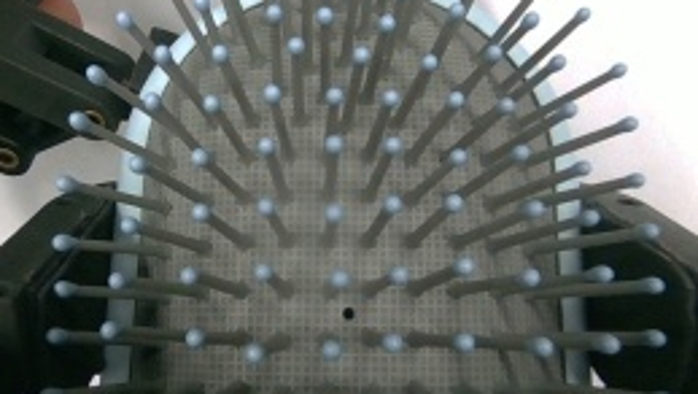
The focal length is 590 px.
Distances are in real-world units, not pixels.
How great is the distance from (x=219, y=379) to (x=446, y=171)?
0.133 feet

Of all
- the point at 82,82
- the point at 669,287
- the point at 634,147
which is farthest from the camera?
the point at 634,147

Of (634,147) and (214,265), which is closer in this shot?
(214,265)

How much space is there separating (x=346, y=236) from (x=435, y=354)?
19mm

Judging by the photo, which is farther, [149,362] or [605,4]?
[605,4]

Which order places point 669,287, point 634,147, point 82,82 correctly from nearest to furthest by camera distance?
point 669,287
point 82,82
point 634,147

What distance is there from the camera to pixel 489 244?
82 mm

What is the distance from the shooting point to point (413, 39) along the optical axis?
0.090 m

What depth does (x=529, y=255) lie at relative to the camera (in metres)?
0.082

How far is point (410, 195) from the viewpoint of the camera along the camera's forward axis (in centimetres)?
8.1

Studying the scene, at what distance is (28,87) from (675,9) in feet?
0.499

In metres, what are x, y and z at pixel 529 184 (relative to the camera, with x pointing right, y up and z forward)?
(0.024, 0.002, 0.082)

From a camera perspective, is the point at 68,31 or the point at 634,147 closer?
the point at 68,31

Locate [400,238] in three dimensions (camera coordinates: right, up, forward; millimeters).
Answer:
(7, -6, 81)

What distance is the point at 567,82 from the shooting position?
0.501 ft

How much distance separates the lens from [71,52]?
0.355 feet

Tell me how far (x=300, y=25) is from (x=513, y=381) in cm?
5.6

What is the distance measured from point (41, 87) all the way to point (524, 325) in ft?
0.297

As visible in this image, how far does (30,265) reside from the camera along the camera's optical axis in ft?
0.211

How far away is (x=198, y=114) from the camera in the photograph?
3.27 inches

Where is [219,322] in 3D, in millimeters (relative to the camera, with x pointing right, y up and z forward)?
(-17, -17, 76)

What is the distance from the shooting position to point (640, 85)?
15.3 centimetres
